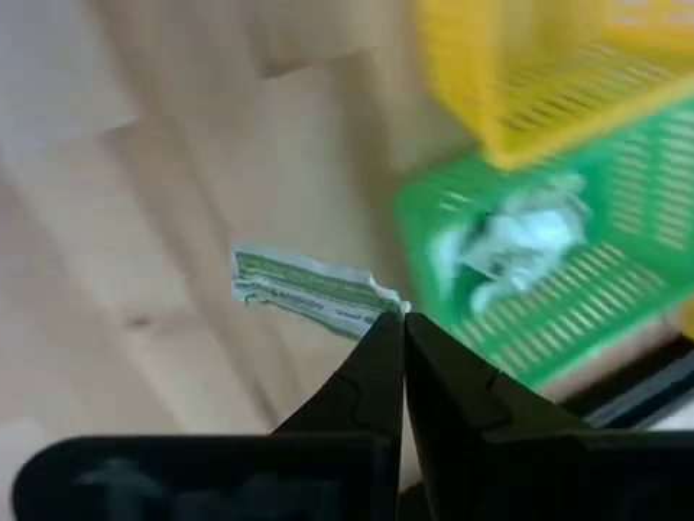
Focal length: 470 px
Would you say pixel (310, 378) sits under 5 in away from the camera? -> no
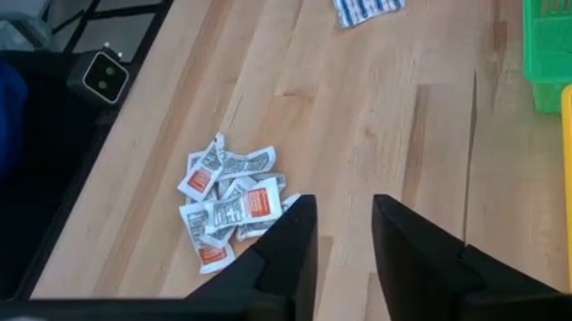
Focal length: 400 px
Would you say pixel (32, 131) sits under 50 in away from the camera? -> yes
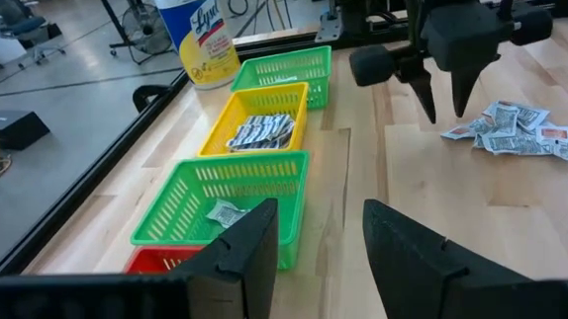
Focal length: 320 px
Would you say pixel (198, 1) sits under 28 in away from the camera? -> yes
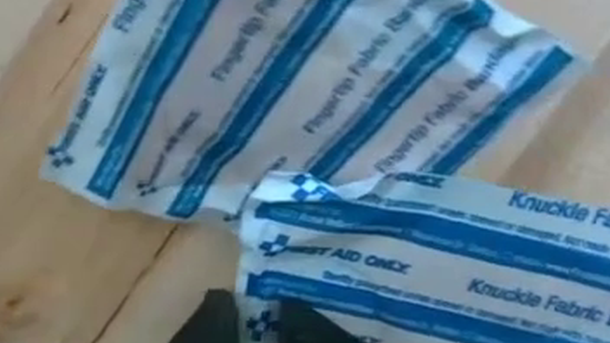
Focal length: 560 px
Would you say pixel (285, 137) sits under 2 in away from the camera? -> no
